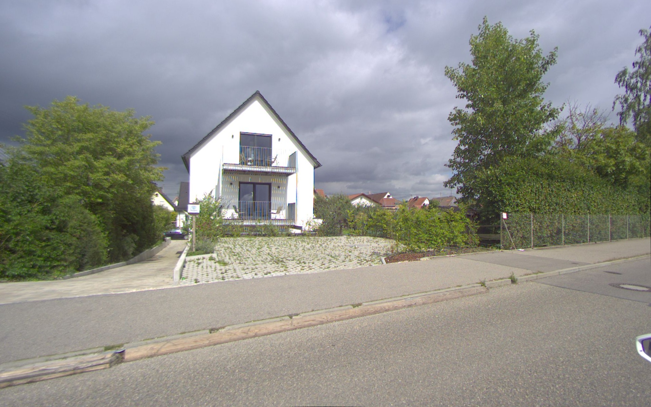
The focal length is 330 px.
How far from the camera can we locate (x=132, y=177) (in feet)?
50.2

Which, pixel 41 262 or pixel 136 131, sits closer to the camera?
pixel 41 262

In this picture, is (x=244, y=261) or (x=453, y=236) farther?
(x=453, y=236)

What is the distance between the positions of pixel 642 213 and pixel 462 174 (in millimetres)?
13432

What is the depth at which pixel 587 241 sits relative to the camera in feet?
47.1

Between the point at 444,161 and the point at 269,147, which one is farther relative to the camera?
the point at 269,147

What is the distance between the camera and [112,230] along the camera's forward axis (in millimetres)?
16246

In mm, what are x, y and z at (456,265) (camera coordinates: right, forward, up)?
(2982, 7768, -1336)

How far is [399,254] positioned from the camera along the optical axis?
925cm

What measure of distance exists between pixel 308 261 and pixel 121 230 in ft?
56.1

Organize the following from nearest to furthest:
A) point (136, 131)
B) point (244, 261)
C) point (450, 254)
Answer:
1. point (244, 261)
2. point (450, 254)
3. point (136, 131)

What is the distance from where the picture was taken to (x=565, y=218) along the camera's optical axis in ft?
47.0

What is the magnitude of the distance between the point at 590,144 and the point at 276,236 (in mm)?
16206

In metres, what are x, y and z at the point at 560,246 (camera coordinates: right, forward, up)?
(8.47, 12.16, -1.43)

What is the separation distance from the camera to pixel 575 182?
47.8ft

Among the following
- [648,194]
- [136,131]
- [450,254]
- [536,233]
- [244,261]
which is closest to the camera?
[244,261]

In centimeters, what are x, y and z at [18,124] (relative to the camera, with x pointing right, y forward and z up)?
(-1200, 1294, 301)

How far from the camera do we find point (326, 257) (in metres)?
8.90

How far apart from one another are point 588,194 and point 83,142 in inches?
873

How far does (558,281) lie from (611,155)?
13942 millimetres

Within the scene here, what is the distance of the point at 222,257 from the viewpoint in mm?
8655

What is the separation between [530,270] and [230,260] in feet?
22.8

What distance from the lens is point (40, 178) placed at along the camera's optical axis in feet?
36.0
